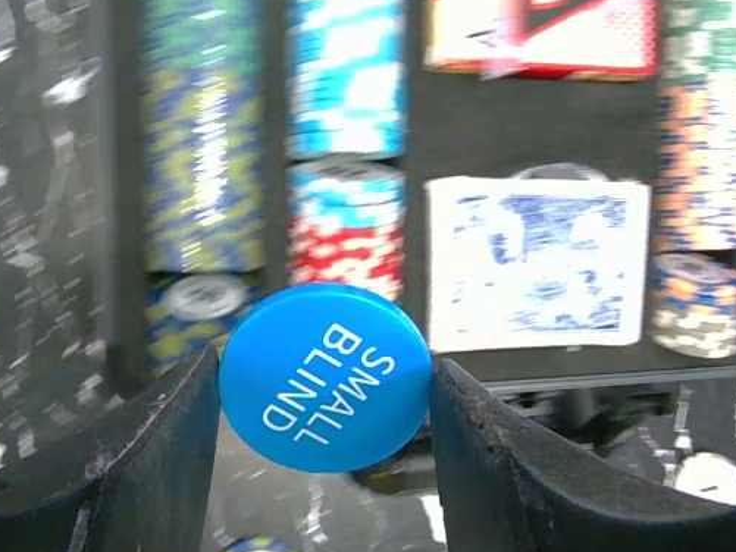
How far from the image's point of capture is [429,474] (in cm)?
28.5

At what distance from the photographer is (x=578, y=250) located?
25.4 centimetres

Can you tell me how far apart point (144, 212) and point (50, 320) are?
8.0 centimetres

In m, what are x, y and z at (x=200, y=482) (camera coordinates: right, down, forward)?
(-0.032, 0.039, 0.117)

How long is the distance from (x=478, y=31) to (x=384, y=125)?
52 mm

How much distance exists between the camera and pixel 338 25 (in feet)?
0.706

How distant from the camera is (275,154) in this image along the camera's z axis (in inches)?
8.90

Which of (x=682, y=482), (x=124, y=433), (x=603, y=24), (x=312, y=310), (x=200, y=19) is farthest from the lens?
(x=682, y=482)

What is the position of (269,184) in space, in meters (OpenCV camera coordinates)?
(-0.035, -0.033, 0.226)

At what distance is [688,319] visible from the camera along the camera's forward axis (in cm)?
26.9

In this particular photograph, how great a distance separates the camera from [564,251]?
25.2cm

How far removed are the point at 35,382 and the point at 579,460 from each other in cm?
24.0

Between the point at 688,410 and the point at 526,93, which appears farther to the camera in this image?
the point at 688,410

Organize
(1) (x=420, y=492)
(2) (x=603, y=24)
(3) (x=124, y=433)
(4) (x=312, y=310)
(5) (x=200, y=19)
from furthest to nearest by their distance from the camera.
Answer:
(1) (x=420, y=492) > (2) (x=603, y=24) > (5) (x=200, y=19) > (4) (x=312, y=310) > (3) (x=124, y=433)

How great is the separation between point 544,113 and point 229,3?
0.126 meters

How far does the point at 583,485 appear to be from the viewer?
75mm

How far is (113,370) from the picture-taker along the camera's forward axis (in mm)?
224

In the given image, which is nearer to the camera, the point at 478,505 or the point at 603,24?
the point at 478,505

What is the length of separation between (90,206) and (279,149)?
92mm

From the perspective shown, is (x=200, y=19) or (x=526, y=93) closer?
(x=200, y=19)

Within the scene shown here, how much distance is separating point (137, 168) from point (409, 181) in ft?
0.321

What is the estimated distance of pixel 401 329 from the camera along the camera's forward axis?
137 mm

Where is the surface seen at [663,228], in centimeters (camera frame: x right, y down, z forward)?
(12.2, -2.0, 27.1)
